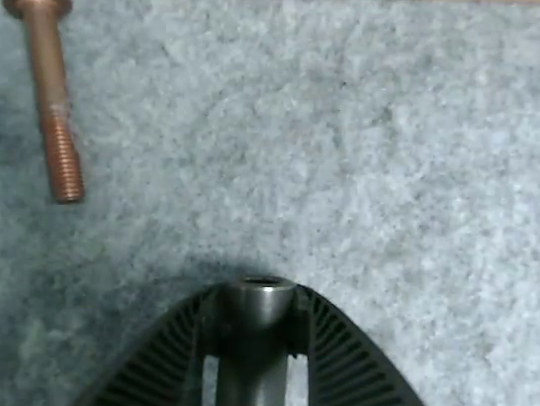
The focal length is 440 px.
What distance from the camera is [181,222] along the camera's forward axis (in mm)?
138

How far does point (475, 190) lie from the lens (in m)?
0.14

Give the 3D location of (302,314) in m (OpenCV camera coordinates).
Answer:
(0.008, 0.027, 0.108)

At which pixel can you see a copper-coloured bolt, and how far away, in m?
[46, 85], 0.141 m

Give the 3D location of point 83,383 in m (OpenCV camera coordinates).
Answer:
(-0.054, 0.052, 0.129)

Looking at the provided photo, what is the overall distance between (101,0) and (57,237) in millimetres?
80

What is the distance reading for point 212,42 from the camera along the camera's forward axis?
0.491 ft

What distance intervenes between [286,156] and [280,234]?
0.03m

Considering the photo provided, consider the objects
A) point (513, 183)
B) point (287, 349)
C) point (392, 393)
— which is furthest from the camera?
point (513, 183)

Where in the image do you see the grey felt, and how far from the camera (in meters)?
[398, 173], 0.139 meters

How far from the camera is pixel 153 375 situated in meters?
0.09

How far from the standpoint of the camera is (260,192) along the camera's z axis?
0.14m

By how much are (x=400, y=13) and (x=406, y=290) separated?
91 millimetres

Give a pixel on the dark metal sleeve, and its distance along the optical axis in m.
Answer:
(254, 355), 0.107 m

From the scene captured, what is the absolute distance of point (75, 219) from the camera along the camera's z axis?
13.9 centimetres

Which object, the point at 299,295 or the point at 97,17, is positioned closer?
the point at 299,295

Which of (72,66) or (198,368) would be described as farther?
(72,66)

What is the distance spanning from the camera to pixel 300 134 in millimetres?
142

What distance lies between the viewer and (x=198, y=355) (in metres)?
0.10

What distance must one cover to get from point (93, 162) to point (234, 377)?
8.0 centimetres
